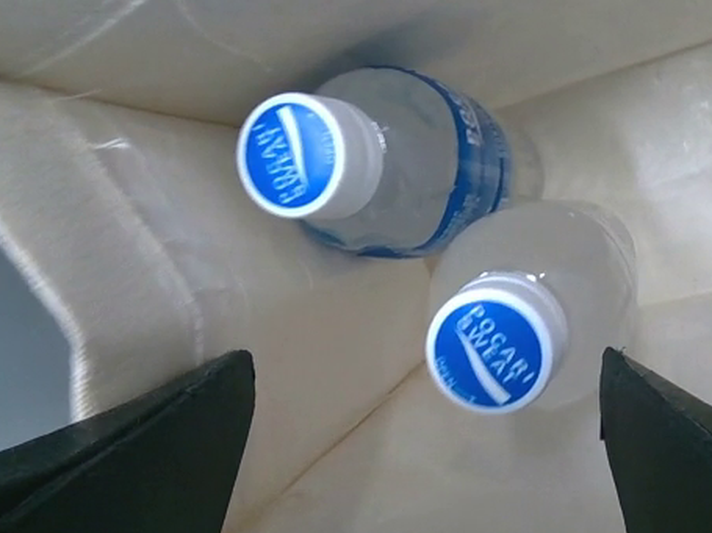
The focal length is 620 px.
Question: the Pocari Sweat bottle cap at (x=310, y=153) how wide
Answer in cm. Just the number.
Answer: 3.5

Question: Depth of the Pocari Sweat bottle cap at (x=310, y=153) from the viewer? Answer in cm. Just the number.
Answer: 14.4

